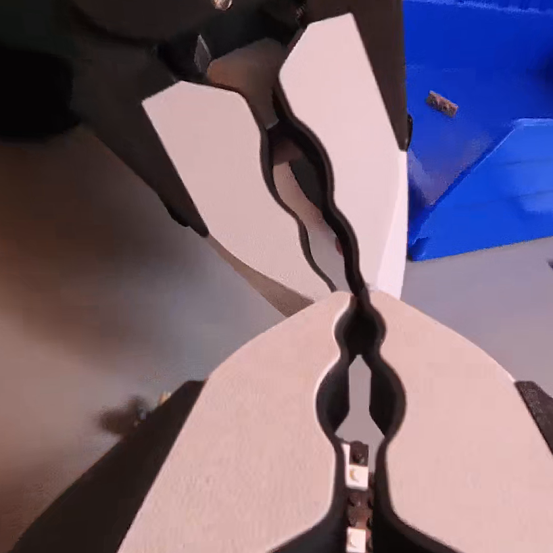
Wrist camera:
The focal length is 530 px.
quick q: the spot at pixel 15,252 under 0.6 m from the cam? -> Yes
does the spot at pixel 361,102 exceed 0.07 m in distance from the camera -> Yes
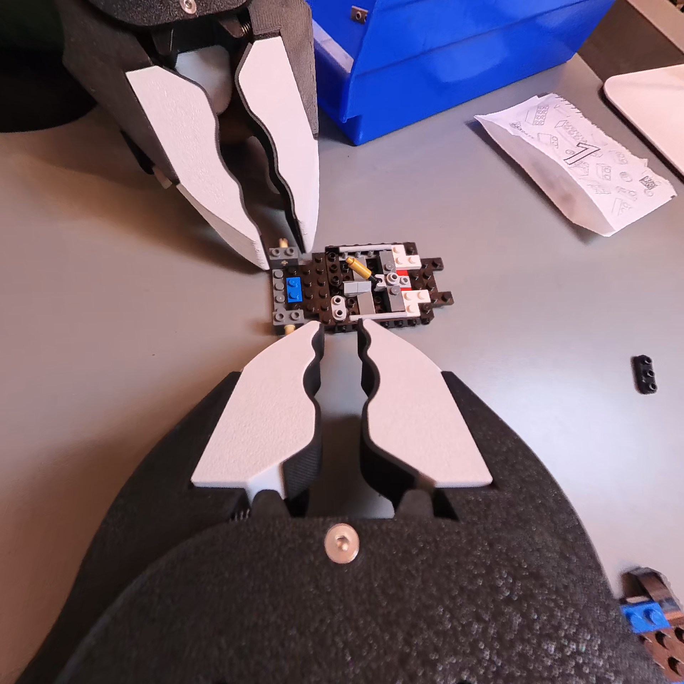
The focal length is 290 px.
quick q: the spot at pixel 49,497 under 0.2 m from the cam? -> Yes
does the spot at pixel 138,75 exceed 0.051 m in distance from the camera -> Yes
